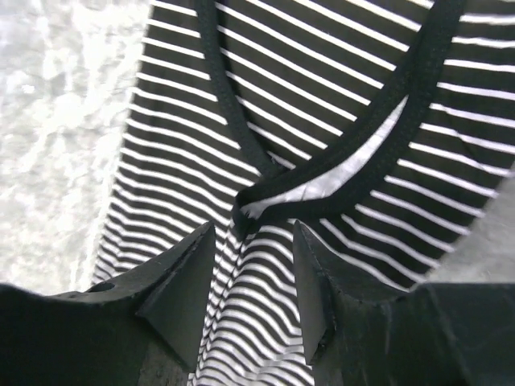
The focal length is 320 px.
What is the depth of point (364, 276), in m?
0.086
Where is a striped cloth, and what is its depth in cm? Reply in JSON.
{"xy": [327, 90], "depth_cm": 15.9}
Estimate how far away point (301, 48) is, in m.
0.158
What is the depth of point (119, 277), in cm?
8.5
